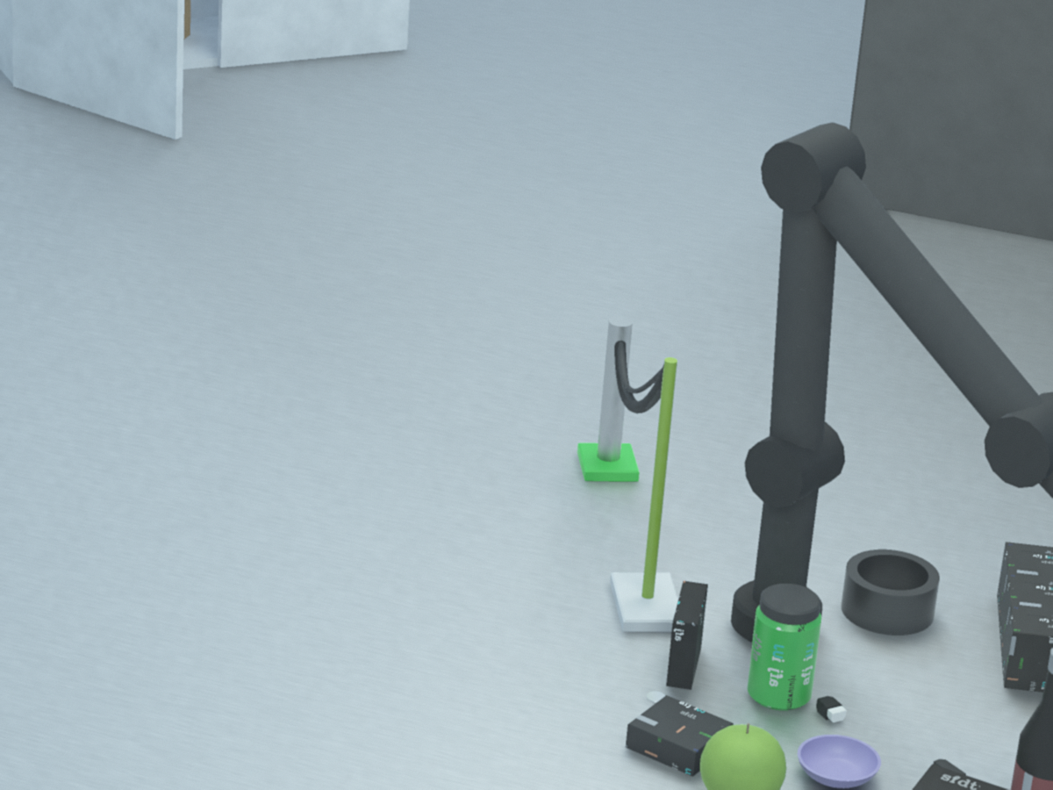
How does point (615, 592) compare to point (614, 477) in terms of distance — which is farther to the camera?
point (614, 477)

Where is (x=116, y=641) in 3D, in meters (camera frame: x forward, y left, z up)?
(3.012, 0.415, -0.249)

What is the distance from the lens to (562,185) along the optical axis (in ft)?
13.728

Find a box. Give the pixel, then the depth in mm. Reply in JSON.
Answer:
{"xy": [686, 635], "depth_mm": 2975}

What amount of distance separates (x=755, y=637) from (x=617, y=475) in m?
0.470

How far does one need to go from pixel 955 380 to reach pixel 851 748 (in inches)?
14.71

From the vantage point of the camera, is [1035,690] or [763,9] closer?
[1035,690]

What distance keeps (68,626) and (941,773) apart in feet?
2.949

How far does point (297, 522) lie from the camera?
3.259 meters

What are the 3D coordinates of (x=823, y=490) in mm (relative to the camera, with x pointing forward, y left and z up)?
(3411, -340, -109)

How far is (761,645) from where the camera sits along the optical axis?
2.954m

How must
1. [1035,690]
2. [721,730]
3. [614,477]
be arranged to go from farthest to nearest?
[614,477]
[1035,690]
[721,730]

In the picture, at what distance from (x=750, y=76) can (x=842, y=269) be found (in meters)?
0.733

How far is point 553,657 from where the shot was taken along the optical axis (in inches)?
119.69

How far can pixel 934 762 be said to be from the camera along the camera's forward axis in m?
2.895

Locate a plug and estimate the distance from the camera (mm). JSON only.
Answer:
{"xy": [830, 708], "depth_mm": 2963}

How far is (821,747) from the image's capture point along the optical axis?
114.21 inches

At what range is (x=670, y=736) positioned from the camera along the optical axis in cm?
287.0

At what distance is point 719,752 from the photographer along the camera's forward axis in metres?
2.787
